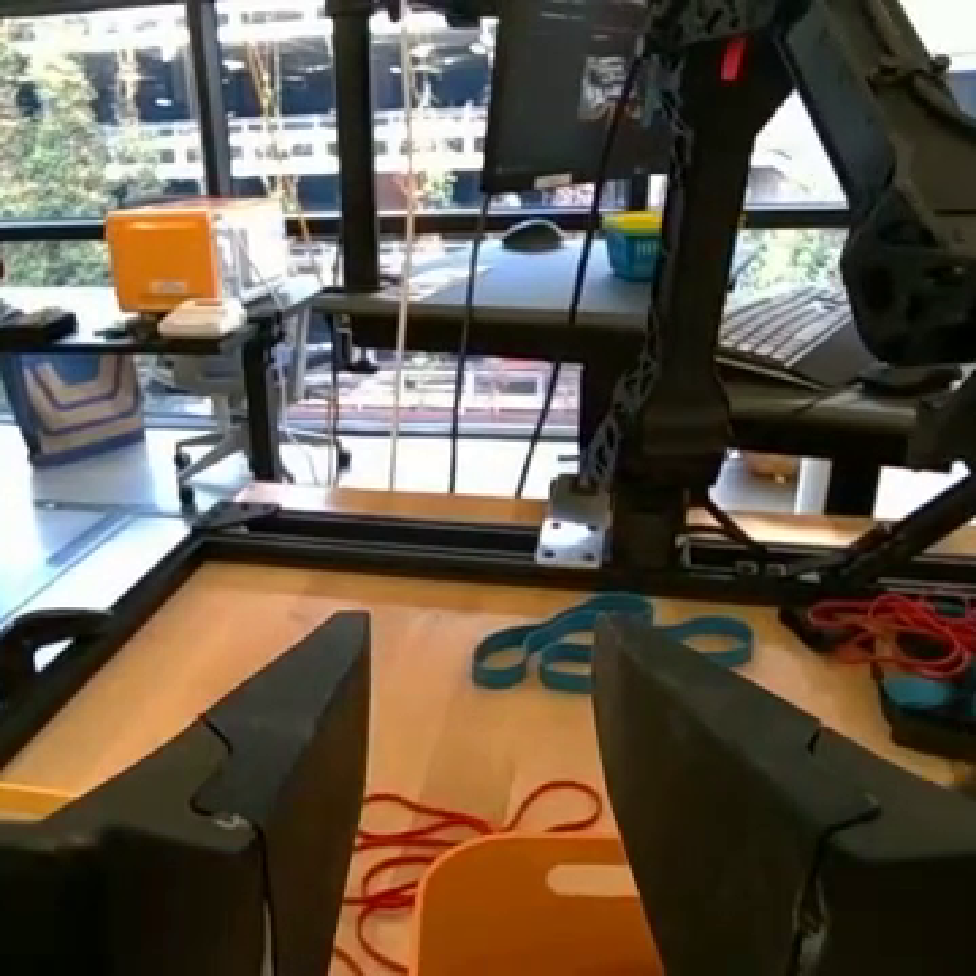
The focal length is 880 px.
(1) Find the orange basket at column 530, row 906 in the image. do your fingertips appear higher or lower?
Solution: Higher.
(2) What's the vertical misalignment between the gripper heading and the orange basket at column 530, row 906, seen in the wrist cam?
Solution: Down 20.5 cm.
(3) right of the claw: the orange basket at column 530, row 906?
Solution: Yes.
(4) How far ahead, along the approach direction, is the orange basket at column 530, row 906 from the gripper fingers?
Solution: About 16.4 cm.
